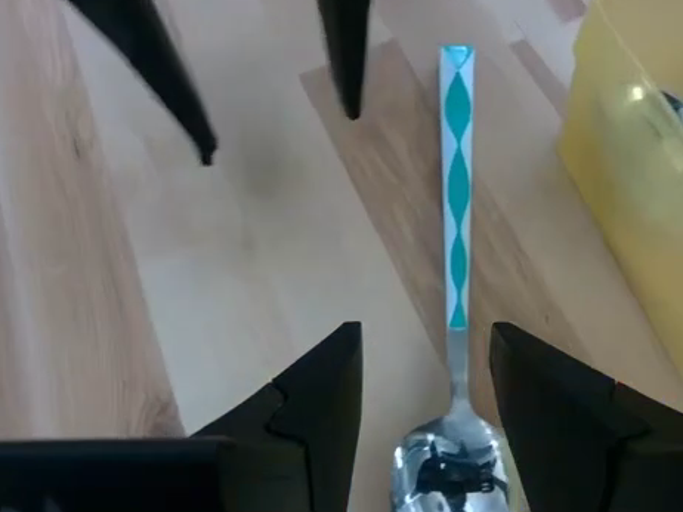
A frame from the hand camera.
On a centred gripper, which side is a bumper pad against the teal-striped handle least needed, left or right? left
Does the teal-striped handle appear somewhere other than left of the photo's centre? yes
